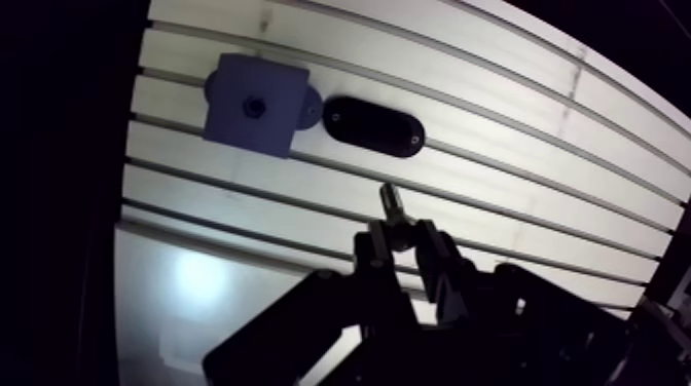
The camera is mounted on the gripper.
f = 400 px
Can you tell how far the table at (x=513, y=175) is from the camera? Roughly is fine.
In this image, the depth of the table at (x=513, y=175) is roughly 0.42 m.

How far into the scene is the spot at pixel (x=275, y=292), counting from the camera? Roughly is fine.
From the lens, the spot at pixel (x=275, y=292) is about 0.44 m away.

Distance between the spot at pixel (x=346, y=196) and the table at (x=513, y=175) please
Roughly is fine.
The spot at pixel (x=346, y=196) and the table at (x=513, y=175) sit about 0.20 m from each other.

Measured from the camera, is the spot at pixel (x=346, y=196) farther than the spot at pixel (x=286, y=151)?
yes

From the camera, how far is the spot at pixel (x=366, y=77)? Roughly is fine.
The estimated depth of the spot at pixel (x=366, y=77) from the camera is 0.38 m.

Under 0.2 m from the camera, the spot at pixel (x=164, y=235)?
no

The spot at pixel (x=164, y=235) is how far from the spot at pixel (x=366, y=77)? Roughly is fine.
The spot at pixel (x=366, y=77) and the spot at pixel (x=164, y=235) are 0.28 m apart.

